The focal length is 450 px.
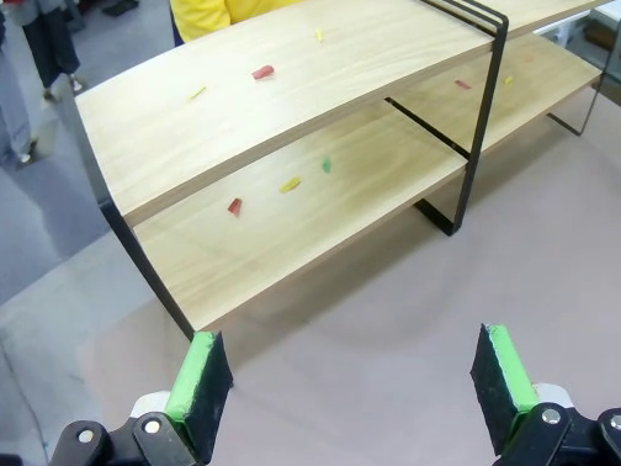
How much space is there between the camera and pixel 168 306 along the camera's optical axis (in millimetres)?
383

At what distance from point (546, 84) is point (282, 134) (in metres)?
0.545

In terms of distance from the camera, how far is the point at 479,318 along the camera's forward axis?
23.16 inches

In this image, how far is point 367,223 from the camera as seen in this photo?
50.5cm

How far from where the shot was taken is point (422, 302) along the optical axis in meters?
0.613

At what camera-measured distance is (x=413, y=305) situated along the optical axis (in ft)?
2.010

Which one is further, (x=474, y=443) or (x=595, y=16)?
(x=595, y=16)

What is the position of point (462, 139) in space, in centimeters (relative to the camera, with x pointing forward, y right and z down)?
(57.7, 20.7, -12.7)

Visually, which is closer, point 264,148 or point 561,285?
point 264,148

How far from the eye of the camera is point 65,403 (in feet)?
4.575

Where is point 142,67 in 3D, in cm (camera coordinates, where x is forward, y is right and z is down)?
(40.9, -17.2, -16.5)

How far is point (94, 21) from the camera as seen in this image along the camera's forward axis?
3.389 metres

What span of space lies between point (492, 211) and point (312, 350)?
37.3 cm

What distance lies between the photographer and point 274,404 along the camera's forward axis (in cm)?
54.4

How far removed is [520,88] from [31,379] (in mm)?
1857

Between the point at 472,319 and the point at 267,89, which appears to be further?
the point at 472,319

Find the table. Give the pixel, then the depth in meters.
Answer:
(356, 290), 0.635 meters

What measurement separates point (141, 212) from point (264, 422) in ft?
1.141
